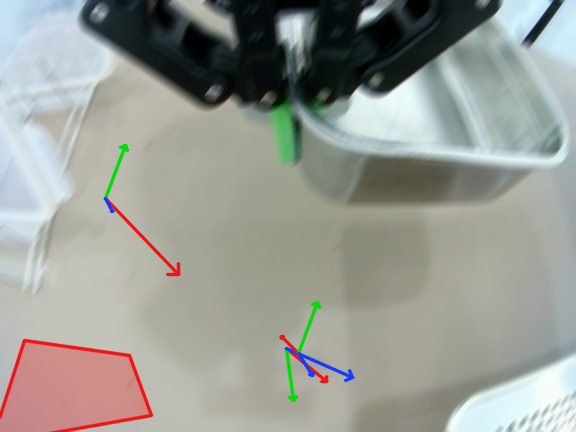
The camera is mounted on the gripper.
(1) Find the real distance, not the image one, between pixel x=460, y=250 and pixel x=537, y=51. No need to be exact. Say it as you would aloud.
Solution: forty-five centimetres
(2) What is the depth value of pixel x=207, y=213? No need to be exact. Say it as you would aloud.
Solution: twenty-five centimetres
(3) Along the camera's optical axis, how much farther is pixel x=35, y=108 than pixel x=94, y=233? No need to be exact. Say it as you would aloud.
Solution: four centimetres
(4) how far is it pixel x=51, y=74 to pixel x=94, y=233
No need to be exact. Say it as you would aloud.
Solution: twenty-two centimetres
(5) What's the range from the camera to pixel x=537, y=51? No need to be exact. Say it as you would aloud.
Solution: forty centimetres
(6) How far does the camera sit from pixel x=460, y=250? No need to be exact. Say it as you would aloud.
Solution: twenty-six centimetres
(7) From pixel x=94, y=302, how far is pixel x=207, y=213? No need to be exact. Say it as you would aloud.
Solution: twelve centimetres
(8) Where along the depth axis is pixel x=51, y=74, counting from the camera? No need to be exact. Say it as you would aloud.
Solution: thirty centimetres
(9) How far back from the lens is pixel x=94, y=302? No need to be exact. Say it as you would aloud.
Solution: twenty-two centimetres
